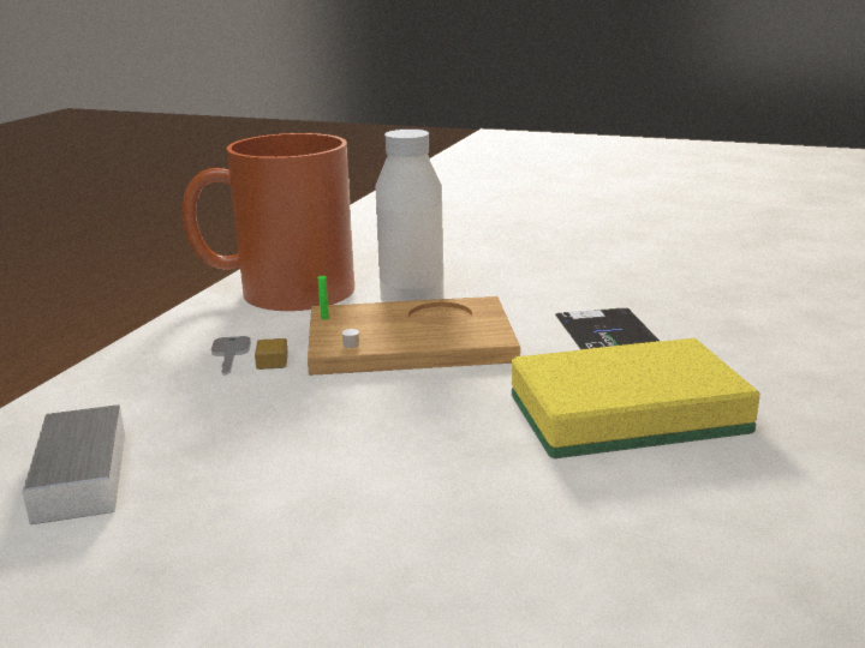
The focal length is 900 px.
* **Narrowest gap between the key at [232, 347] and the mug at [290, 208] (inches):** 2.1 inches
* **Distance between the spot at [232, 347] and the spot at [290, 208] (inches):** 4.2 inches
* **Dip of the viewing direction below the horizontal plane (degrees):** 23°
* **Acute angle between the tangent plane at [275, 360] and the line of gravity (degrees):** 1°
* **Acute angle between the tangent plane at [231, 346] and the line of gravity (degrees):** 89°
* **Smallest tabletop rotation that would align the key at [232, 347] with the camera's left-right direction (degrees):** 84°
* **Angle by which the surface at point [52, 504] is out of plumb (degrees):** 0°
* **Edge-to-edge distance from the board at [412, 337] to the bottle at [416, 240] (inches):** 0.5 inches
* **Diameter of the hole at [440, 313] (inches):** 1.7 inches
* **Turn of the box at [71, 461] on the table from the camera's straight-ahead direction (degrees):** 14°
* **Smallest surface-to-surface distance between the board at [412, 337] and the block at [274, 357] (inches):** 0.5 inches
